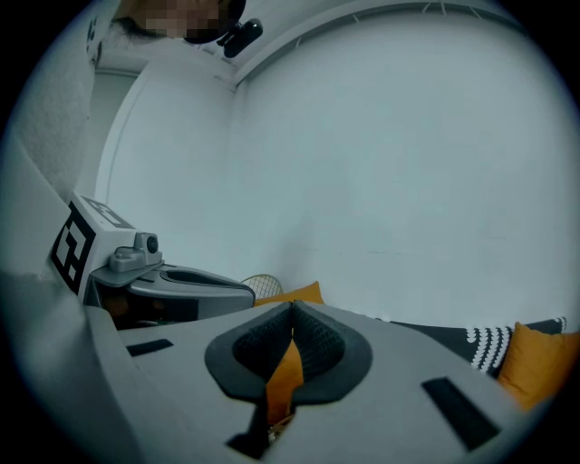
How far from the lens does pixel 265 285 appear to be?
34.15 inches

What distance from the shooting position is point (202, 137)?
0.974m

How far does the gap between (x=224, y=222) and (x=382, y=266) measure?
47.78 inches

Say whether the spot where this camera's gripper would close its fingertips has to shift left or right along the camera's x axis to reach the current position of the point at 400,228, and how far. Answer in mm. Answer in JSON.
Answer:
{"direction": "right", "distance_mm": 440}

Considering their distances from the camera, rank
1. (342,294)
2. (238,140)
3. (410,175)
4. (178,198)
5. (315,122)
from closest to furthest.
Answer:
(410,175)
(342,294)
(315,122)
(178,198)
(238,140)

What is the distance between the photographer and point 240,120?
3.939 feet

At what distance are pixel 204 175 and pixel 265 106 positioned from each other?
0.856m

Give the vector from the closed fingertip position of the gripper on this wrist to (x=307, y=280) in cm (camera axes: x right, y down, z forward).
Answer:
(8.6, 21.1, 59.9)

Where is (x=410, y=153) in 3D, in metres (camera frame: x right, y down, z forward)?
(0.504, -0.334, 0.434)

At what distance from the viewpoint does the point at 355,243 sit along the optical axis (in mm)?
580

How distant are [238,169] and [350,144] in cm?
95.1

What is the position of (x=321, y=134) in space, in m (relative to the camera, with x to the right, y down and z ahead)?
(0.165, -0.563, 0.692)

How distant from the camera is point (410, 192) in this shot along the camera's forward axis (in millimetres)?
444

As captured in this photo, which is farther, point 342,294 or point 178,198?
point 178,198

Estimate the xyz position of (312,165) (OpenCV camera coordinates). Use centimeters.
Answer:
(10.8, -37.0, 72.1)

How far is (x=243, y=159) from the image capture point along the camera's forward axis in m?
1.103

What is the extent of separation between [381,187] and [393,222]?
16.1cm

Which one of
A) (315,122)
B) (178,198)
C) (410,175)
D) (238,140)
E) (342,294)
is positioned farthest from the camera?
(238,140)

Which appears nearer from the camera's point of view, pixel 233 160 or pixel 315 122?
pixel 315 122

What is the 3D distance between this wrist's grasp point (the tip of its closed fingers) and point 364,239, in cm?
55.3

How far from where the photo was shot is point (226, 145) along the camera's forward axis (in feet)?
3.792

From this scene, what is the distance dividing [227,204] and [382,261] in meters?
1.264

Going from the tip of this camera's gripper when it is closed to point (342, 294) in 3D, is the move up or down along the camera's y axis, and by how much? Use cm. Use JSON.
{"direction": "down", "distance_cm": 25.0}

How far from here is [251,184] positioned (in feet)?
3.315

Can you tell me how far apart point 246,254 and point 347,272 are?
73.0 cm

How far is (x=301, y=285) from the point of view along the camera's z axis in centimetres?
72.5

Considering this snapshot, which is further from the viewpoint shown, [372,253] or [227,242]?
[227,242]
